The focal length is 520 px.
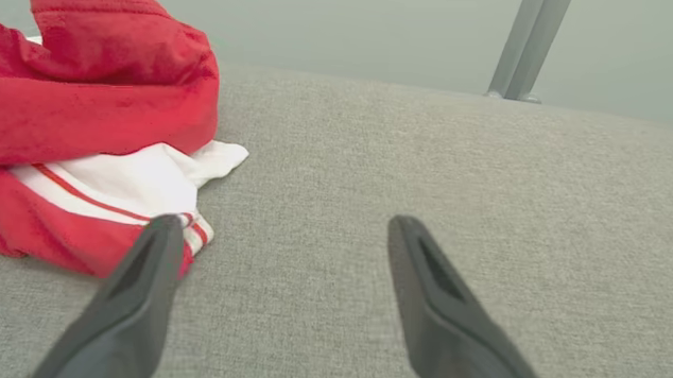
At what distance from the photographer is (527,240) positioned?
278 mm

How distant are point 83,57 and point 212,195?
0.089 meters

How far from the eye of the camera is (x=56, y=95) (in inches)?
8.51

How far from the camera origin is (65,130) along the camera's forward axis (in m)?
0.218

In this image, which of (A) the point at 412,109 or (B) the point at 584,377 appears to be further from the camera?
(A) the point at 412,109

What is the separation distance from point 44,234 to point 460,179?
224 millimetres

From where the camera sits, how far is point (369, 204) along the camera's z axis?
0.278m

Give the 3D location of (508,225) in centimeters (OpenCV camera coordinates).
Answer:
(9.0, 1.9, 28.5)

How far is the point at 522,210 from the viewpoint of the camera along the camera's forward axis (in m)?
0.299

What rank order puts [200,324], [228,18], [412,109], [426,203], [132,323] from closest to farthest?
1. [132,323]
2. [200,324]
3. [426,203]
4. [412,109]
5. [228,18]

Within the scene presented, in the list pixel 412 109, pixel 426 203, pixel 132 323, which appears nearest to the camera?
pixel 132 323

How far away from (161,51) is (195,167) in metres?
0.059

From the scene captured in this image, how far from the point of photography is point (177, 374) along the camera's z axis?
18.1 centimetres

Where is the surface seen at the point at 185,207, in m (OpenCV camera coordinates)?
(-0.065, 0.008, 0.219)

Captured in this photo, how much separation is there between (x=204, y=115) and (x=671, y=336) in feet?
0.800

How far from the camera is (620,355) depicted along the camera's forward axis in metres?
0.229

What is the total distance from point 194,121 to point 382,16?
526mm

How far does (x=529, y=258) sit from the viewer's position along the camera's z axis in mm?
267

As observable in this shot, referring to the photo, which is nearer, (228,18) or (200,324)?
(200,324)

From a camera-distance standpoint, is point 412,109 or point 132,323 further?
point 412,109

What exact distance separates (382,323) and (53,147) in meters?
0.162

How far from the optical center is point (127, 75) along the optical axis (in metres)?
0.244

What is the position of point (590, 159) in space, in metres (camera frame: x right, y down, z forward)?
(0.164, -0.019, 0.360)
